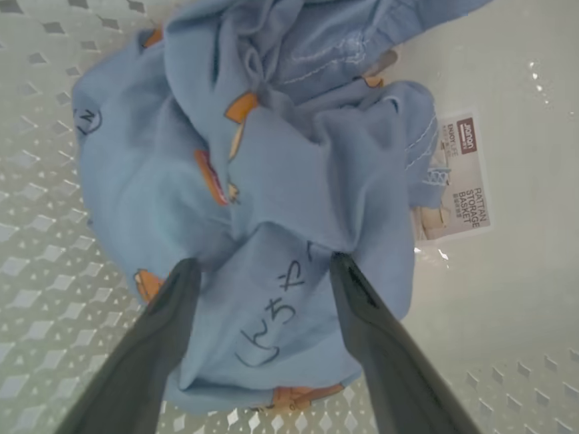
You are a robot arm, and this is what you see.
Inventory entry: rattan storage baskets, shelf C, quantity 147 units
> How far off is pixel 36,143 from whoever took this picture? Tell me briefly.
Looks like 12.1 centimeters.
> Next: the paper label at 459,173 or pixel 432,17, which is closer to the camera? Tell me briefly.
Should be pixel 432,17.
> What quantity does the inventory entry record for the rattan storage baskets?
147 units
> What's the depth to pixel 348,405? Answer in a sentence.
Its depth is about 18.4 centimeters.
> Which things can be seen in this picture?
Blue printed cloth, a pale plastic basket, a label, two dark gripper fingers
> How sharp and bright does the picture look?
The picture is rather soft and hazy, with muted lighting and small bright glints on the shiny plastic.
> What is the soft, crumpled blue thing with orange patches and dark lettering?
It is a piece of printed fabric, possibly a garment.
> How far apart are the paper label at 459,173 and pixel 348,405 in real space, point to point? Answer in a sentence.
I'd say 13.8 centimeters.
